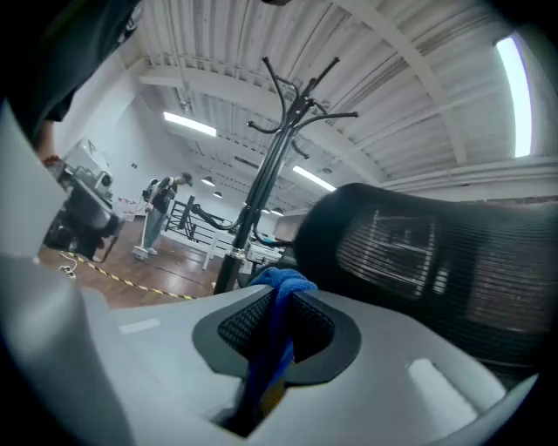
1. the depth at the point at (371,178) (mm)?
2191 mm.
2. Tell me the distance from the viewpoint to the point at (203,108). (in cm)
208.2 cm.
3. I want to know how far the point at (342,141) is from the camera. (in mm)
1917 mm.
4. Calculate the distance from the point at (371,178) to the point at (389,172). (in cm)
57.0 cm.
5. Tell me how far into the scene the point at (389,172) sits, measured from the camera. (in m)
2.229 m.
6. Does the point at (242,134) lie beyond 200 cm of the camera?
Yes.
